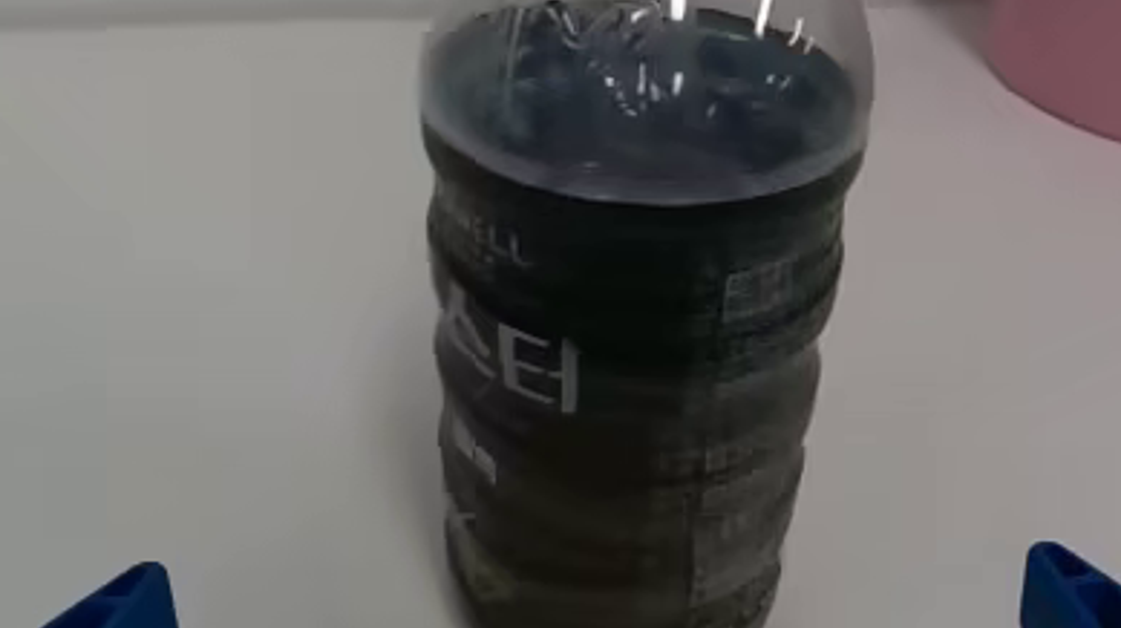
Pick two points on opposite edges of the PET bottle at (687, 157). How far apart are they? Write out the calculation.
Actual size ≈ 6.4 cm
Edges: (427, 157), (863, 157)
Size in pixels = 863 - 427 = 436 px
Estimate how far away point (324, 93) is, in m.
0.433
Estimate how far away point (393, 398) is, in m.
0.287
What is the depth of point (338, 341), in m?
0.307
